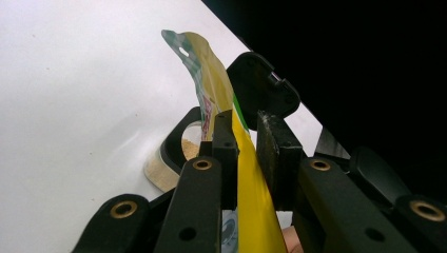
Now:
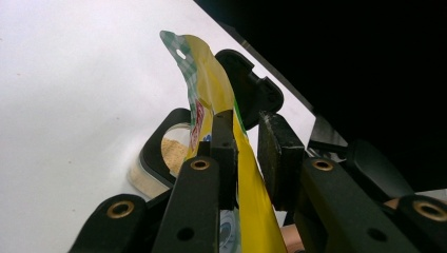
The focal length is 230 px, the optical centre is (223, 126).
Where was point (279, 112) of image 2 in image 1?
[287, 118]
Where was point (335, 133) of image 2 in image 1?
[339, 145]
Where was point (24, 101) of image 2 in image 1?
[52, 94]
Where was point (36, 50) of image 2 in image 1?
[64, 47]
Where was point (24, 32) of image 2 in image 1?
[55, 30]
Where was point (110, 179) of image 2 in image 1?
[127, 172]
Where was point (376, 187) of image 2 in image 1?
[381, 195]
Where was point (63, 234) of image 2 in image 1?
[83, 221]
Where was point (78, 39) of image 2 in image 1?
[102, 39]
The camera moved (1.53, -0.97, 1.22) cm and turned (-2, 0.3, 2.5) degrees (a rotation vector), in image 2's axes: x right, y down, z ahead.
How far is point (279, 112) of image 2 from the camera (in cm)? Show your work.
Same point in image 1: (287, 118)
Lens distortion: small
With the camera's turn undone = (287, 118) rotated by (2, -0.3, -2.5) degrees = (285, 107)
Disparity in x = 285 - 279 = 6 px, too small to triangulate
Depth by eye ≈ 43.5 cm
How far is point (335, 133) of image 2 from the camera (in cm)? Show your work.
Same point in image 1: (339, 145)
Lens distortion: small
With the camera's turn undone = (339, 145) rotated by (2, -0.3, -2.5) degrees = (338, 132)
Disparity in x = 338 - 335 = 3 px, too small to triangulate
Depth by eye ≈ 154.8 cm
